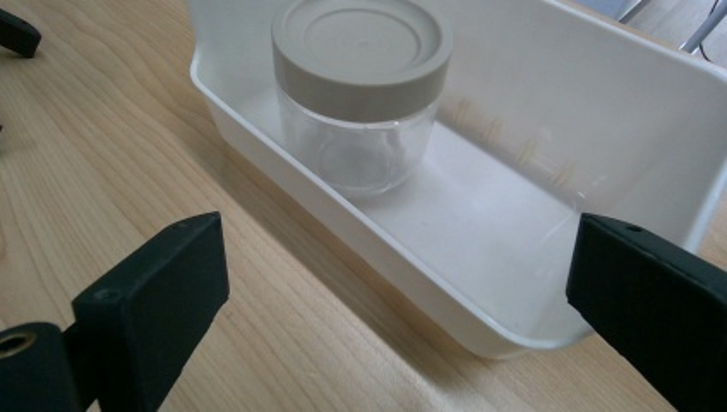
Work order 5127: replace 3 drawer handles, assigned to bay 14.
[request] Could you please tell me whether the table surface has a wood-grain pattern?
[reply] Yes, it does.
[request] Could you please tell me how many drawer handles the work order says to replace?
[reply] 3 drawer handles
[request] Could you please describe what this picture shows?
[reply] A clear jar with a greyish-beige lid sits inside a white plastic bin on a wood-grain table, with two black gripper fingers in the foreground.
[request] Check the photo: how much farther is the white plastic bin seen at (530, 129) than the surface at (420, 356)? Roughly is fine.
[reply] The white plastic bin seen at (530, 129) is 5 cm farther back.
[request] Measure how far the white plastic bin seen at (530, 129) and the flat beige lid seen at (362, 47) are from each other. Roughly is fine.
[reply] roughly 12 cm
[request] Camera distance of the flat beige lid seen at (362, 47)? Roughly is fine.
[reply] The camera is 16 cm from the flat beige lid seen at (362, 47).
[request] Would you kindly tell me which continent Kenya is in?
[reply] Africa
[request] In three-dimensional space, how far apart are the surface at (230, 203) and the surface at (571, 196)? Roughly is fine.
[reply] Close to 20 cm.
